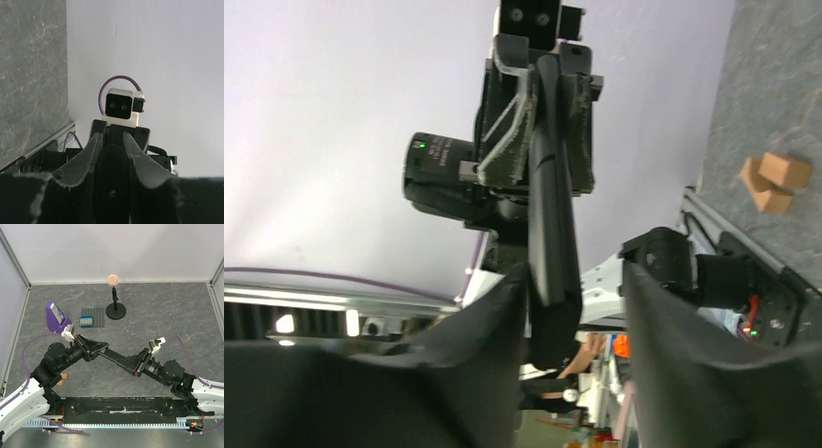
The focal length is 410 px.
Along the tool axis, the remote control near (549,213) sits beyond the tool tip by 1 centimeter.
The left/right displacement of the remote control near (549,213) relative to the tool tip is 1 centimeter to the left.
